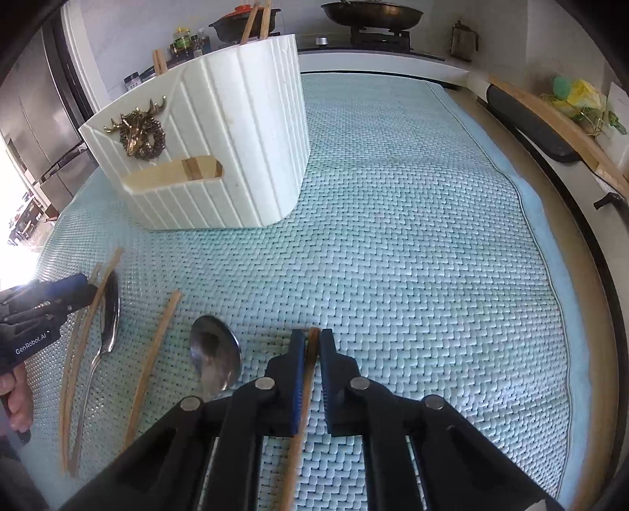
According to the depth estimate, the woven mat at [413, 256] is 14.9 cm from the camera.
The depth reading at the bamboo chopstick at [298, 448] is 9.6 cm.
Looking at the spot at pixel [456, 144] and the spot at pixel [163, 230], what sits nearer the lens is the spot at pixel [163, 230].
